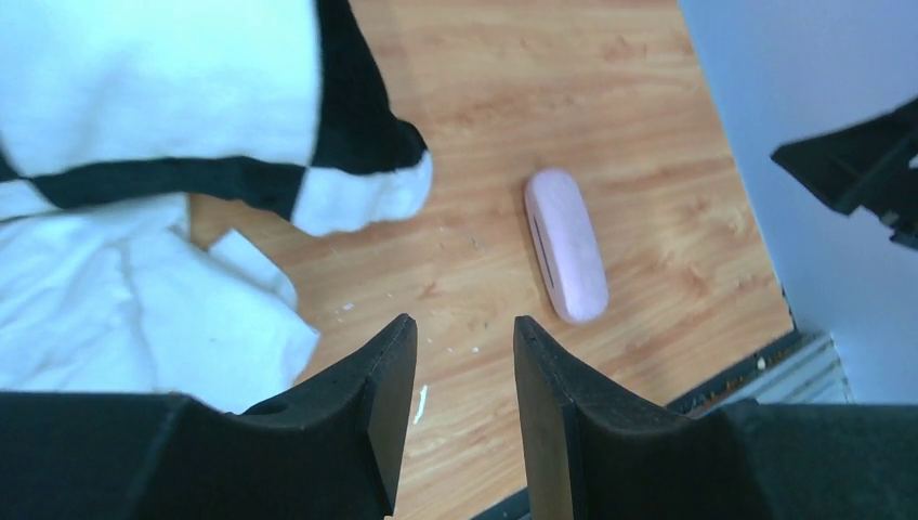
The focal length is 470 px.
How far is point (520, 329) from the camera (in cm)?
13.3
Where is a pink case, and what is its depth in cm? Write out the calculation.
Location: (555, 208)
Endpoints: (545, 170), (587, 321)
Apparent span = sqrt((587 - 545)^2 + (321 - 170)^2) = 157 px
Actual span: about 15.8 cm
Depth = focal length * actual span / apparent span = 470 * 15.8 / 157 = 47.3 cm
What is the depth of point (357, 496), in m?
0.074
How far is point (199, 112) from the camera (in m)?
0.241
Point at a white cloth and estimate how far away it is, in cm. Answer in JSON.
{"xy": [139, 314], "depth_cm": 30.4}
